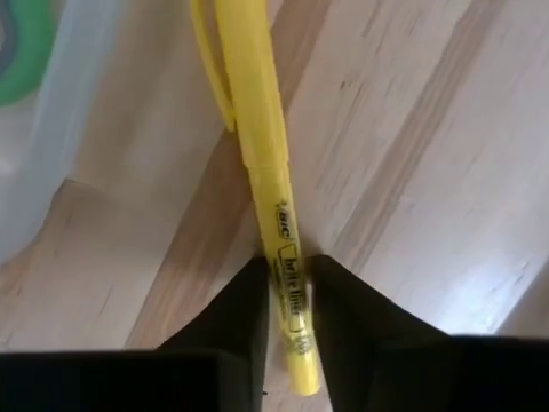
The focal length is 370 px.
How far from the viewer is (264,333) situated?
81 millimetres

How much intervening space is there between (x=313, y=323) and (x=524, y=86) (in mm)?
79

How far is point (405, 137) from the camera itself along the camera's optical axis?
0.092 m

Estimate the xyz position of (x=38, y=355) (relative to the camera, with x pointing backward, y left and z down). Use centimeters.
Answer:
(-3.4, 2.3, 1.4)

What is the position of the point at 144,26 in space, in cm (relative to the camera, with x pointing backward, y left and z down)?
(-7.2, 2.6, -3.6)

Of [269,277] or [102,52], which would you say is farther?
[269,277]

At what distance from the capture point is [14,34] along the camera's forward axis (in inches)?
2.52

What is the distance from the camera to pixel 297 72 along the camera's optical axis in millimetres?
81

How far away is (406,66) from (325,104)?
2.1 centimetres

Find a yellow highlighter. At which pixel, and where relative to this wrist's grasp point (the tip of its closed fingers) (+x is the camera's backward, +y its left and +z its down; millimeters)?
(268, 149), offset (30, 5, -31)

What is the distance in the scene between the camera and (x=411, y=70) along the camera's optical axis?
8.7 centimetres

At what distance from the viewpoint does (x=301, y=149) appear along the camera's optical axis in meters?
0.087

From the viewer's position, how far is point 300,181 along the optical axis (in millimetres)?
89

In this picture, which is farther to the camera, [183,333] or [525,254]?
[525,254]

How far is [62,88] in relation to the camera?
0.075 m

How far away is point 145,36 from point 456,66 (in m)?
0.071

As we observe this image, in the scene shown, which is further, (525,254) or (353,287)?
(525,254)
